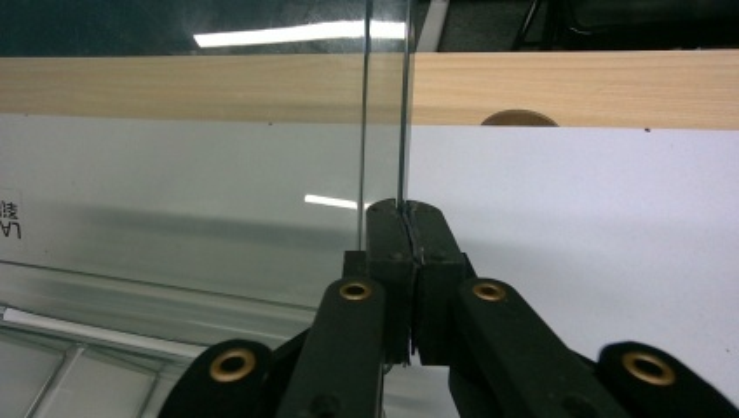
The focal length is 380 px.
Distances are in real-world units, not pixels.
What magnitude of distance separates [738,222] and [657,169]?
35mm

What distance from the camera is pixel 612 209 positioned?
16.4 cm

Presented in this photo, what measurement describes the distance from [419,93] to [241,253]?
0.160m

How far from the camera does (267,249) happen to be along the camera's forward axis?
0.181 metres

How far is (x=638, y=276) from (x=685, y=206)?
0.042 meters

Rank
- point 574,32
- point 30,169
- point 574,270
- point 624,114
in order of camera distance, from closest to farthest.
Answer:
point 574,270, point 624,114, point 30,169, point 574,32

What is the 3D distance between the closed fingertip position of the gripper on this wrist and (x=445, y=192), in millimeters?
77

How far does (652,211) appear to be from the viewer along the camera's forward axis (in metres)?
0.161

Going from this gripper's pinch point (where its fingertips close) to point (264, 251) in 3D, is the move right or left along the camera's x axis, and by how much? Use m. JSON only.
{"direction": "left", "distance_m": 0.059}

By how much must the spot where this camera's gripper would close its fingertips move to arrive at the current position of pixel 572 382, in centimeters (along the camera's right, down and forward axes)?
(1.8, 1.6, -6.4)

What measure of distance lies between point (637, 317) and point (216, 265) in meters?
0.178

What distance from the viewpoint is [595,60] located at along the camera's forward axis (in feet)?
0.826

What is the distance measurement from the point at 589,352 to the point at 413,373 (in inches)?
2.51

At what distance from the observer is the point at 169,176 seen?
22.0 cm

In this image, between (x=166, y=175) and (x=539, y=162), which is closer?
(x=539, y=162)

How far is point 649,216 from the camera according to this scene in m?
0.160

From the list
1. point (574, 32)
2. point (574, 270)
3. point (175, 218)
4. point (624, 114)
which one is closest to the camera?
point (574, 270)

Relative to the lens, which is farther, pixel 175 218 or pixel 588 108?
pixel 588 108

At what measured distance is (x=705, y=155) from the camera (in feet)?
0.558

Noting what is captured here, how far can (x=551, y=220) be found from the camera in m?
0.166

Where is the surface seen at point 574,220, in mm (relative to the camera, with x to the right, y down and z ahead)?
(89, 5, 164)

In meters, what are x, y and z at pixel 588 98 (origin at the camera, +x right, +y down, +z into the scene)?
(0.136, -0.068, 0.234)

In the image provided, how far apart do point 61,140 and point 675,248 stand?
1.164 feet

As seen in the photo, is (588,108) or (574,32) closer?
(588,108)

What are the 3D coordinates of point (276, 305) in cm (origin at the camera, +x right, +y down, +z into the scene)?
(-4.0, 4.3, 16.5)

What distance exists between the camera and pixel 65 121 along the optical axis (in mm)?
269

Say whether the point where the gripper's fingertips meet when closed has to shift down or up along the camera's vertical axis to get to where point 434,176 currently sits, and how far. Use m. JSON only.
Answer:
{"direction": "up", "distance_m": 0.022}
